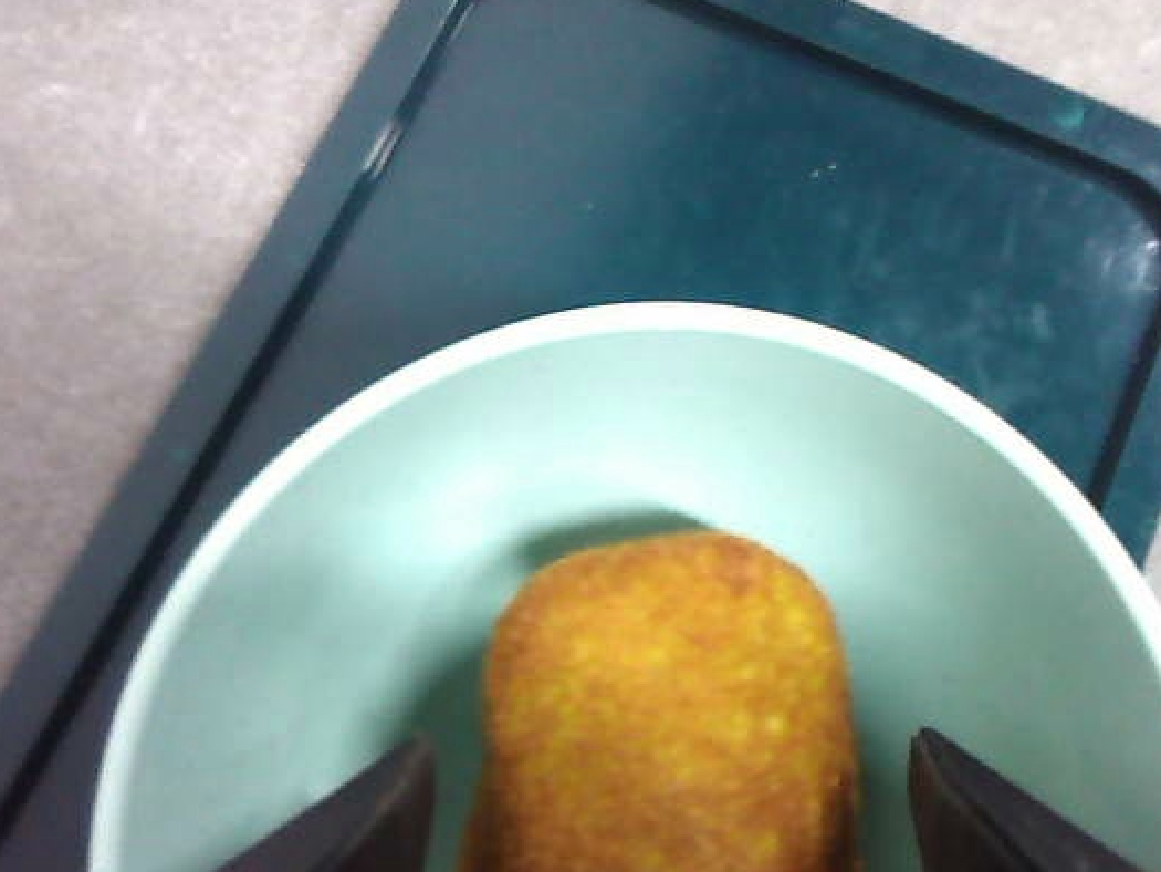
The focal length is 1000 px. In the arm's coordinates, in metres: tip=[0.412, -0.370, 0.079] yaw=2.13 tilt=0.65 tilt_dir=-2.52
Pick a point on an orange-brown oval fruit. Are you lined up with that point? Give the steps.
Orange-brown oval fruit: pixel (666, 789)
Going straight down, the gripper lands at: (684, 762)
Error right in the picture ~ -0.002 m
Error up in the picture ~ -0.003 m
Picture right, in the arm's axes = (cos(yaw), sin(yaw)) = (cos(2.13), sin(2.13)) = (-0.531, 0.848)
Picture up, in the arm's axes = (-sin(yaw), cos(yaw)) = (-0.848, -0.531)
Move = error right * picture right + error up * picture up = -0.002 * (-0.531, 0.848) + (-0.003) * (-0.848, -0.531) = (0.004, 0.000) m
Goal = tip + move = (0.412, -0.370) + (0.004, 0.000) = (0.416, -0.370) m
Distance to move = sqrt(0.004**2 + 0.000**2) = 0.004 m
Lined up (within 0.02 m)? 0.004 < 0.02, so yes
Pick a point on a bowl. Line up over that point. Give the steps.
Bowl: pixel (1016, 609)
Going straight down, the gripper lands at: (684, 762)
Error right in the picture ~ 0.043 m
Error up in the picture ~ 0.019 m
Picture right, in the arm's axes = (cos(yaw), sin(yaw)) = (cos(2.13), sin(2.13)) = (-0.531, 0.848)
Picture up, in the arm's axes = (-sin(yaw), cos(yaw)) = (-0.848, -0.531)
Move = error right * picture right + error up * picture up = 0.043 * (-0.531, 0.848) + 0.019 * (-0.848, -0.531) = (-0.039, 0.026) m
Goal = tip + move = (0.412, -0.370) + (-0.039, 0.026) = (0.373, -0.344) m
Distance to move = sqrt((-0.039)**2 + 0.026**2) = 0.047 m
Lined up before moving (within 0.02 m)? 0.047 >= 0.02, so no
